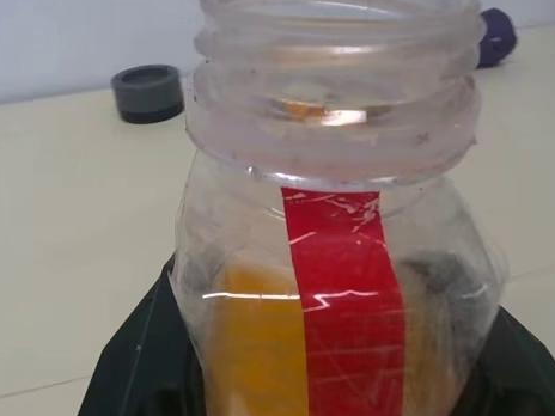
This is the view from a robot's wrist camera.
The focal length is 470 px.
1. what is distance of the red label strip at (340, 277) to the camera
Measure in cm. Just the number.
6.2
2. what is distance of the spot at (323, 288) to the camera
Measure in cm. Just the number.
6.0
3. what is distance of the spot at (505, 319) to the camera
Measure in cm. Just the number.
7.4
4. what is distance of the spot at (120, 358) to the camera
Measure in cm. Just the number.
6.4
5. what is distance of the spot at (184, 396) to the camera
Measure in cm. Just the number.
6.0
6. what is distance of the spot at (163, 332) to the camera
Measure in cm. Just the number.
6.7
